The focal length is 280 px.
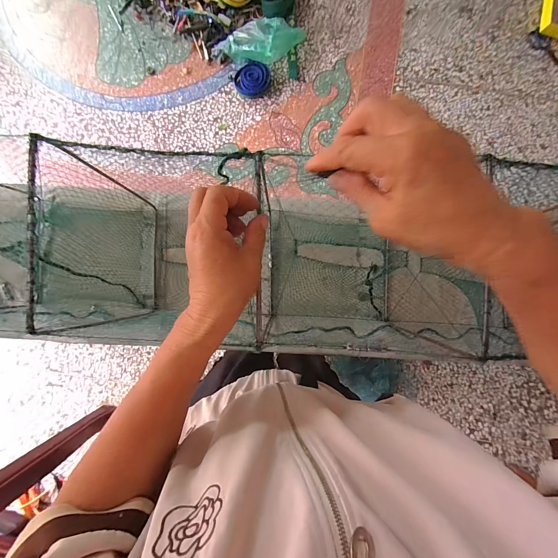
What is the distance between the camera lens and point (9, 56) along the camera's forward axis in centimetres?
126.3

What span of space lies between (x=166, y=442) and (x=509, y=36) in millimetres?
1881

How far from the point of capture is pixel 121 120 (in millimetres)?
1251

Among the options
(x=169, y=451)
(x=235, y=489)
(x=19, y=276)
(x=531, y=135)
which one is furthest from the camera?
(x=531, y=135)

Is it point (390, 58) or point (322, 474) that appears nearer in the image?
point (322, 474)

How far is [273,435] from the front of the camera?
25.3cm

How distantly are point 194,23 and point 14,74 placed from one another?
0.834 meters

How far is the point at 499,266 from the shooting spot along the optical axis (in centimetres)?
16.6

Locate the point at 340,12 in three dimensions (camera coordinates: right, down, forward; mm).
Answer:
(269, -1174, 1250)

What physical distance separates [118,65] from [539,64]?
1821 mm

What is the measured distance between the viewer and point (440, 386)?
1204mm

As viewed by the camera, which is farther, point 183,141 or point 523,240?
point 183,141

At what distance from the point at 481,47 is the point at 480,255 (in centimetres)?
162.4

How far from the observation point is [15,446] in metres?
1.154

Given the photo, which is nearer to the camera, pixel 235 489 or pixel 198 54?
pixel 235 489

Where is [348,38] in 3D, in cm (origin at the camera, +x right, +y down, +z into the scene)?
(30.0, -104.5, 123.5)

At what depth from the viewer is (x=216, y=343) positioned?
0.238 meters

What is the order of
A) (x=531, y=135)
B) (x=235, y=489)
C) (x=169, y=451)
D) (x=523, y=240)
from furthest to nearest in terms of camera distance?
(x=531, y=135) > (x=169, y=451) > (x=235, y=489) > (x=523, y=240)

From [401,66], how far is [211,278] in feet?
4.855

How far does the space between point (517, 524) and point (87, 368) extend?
1427 mm

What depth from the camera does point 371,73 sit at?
1230mm

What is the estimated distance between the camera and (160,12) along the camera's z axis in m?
1.246

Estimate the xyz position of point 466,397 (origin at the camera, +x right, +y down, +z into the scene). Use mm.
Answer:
(796, 503, 1207)
